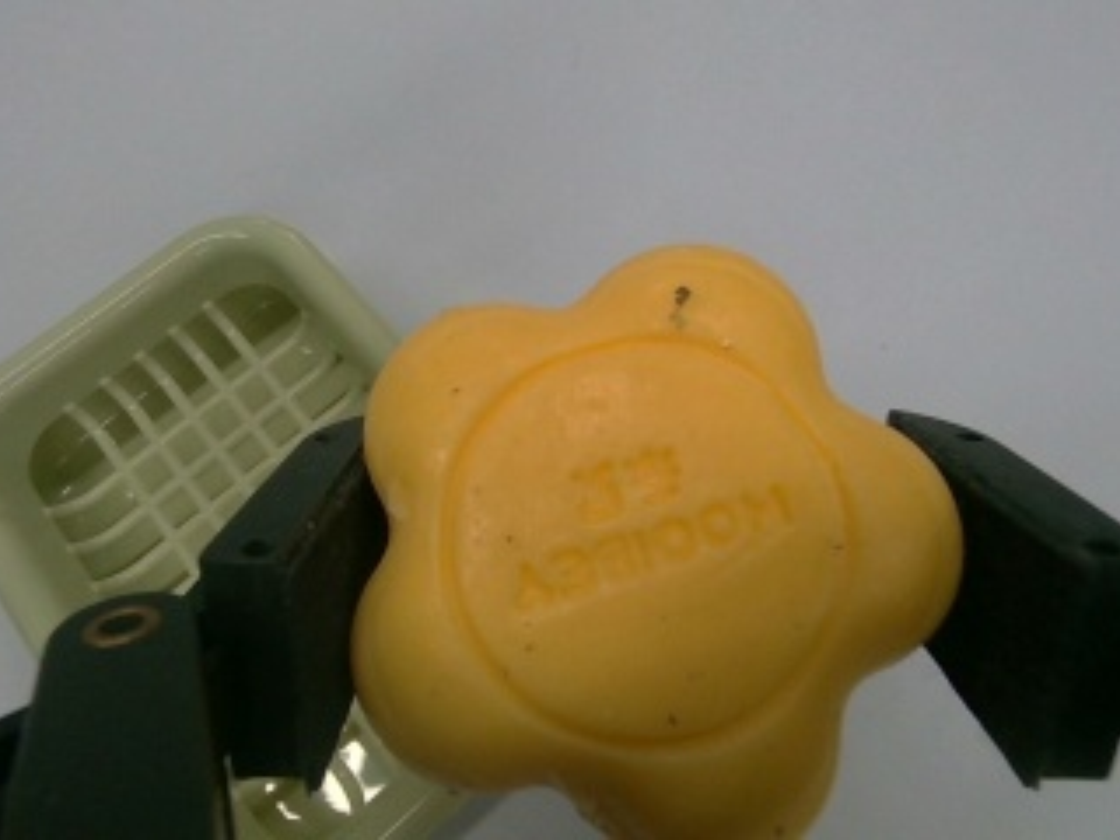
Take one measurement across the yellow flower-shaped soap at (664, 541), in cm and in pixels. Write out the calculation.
Real size ≈ 5.3 cm
Opposite edges: (393, 525), (955, 560)
Size in the image = √((955 - 393)² + (560 - 525)²) = 563 px
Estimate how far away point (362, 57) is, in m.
0.209
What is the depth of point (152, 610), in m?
0.067
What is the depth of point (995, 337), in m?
0.179
